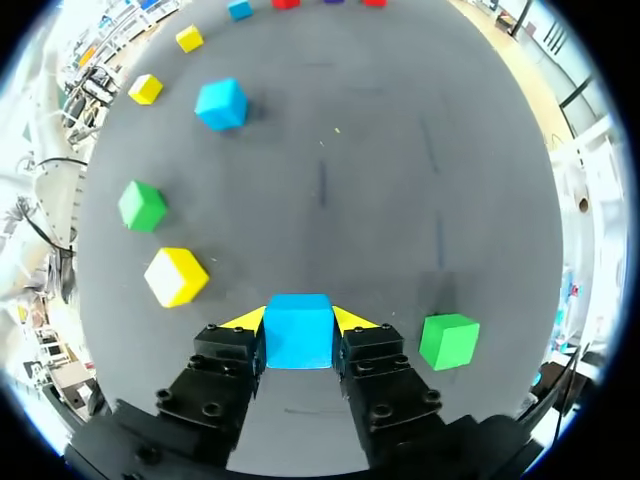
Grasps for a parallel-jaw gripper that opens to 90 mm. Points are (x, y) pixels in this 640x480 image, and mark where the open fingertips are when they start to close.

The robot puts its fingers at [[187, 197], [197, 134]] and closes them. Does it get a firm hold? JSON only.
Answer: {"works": false, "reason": "finger_hits_object"}

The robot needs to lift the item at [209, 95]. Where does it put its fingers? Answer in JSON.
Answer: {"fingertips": [[190, 120], [272, 97]]}

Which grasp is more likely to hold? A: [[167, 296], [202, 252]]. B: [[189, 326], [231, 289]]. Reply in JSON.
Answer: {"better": "A", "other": "misses"}

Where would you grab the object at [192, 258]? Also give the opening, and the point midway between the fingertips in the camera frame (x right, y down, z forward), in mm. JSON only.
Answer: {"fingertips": [[171, 233], [220, 297]], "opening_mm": 67, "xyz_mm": [-84, 23, 140]}

